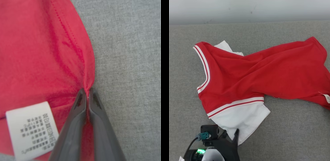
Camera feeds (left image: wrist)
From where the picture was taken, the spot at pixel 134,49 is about 3.7 in away.
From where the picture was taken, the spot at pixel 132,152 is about 3.2 in away.
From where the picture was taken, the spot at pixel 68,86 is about 4.0 in away.
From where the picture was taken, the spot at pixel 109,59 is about 3.8 in away.
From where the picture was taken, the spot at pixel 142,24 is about 3.8 in away.
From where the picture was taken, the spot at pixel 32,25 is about 4.5 in away.
